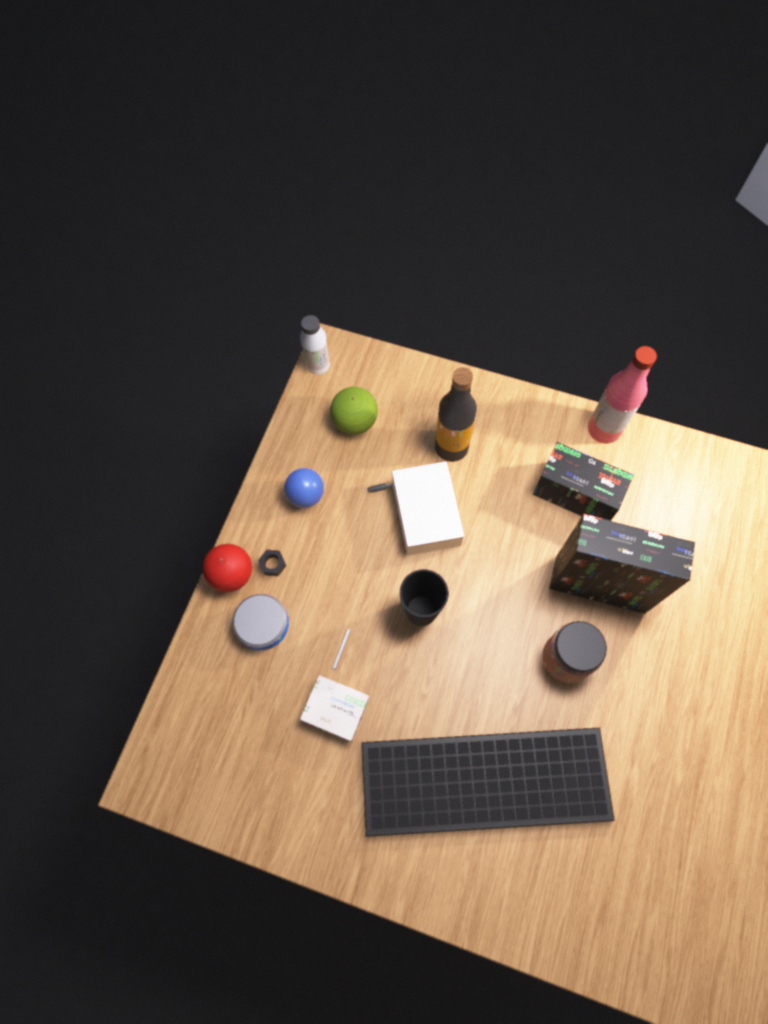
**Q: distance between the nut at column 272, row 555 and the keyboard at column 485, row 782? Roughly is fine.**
about 0.5 metres

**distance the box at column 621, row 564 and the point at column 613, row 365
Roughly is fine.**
about 1.4 metres

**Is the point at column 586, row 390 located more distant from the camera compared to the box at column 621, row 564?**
yes

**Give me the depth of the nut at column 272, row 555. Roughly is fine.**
about 1.2 metres

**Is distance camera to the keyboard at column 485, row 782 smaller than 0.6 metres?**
no

